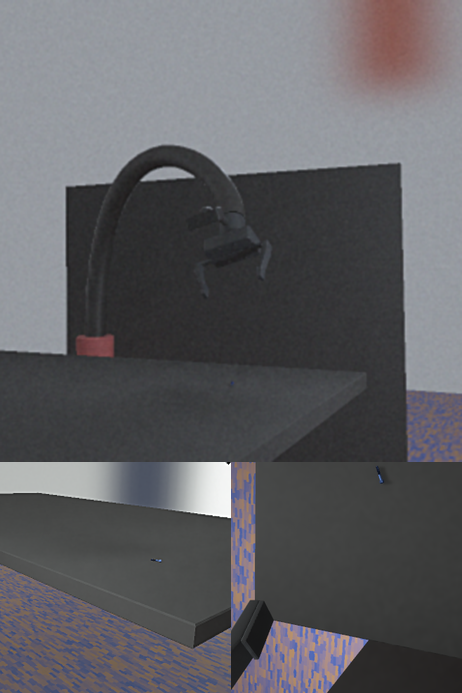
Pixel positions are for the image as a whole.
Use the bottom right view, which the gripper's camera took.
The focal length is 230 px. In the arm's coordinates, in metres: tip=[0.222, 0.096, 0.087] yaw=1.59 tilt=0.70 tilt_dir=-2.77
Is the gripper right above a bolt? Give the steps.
Bolt: pixel (380, 475)
Where the gripper would land if lowered straight down: (412, 575)
Offset right in the image ≈ -0.041 m
Offset up in the image ≈ 0.111 m
Image right, in the arm's axes = (cos(yaw), sin(yaw)) = (cos(1.59), sin(1.59)) = (-0.019, 1.000)
Image up, in the arm's axes = (-sin(yaw), cos(yaw)) = (-1.000, -0.019)
Move = offset right × image right + offset up × image up = -0.041 × (-0.019, 1.000) + 0.111 × (-1.000, -0.019) = (-0.110, -0.043) m
Goal = tip + move = (0.222, 0.096) + (-0.110, -0.043) = (0.112, 0.053) m
Length of the move = √((-0.110)² + (-0.043)²) = 0.118 m
Lined up (within 0.02 m)? 0.118 ≥ 0.02, so no
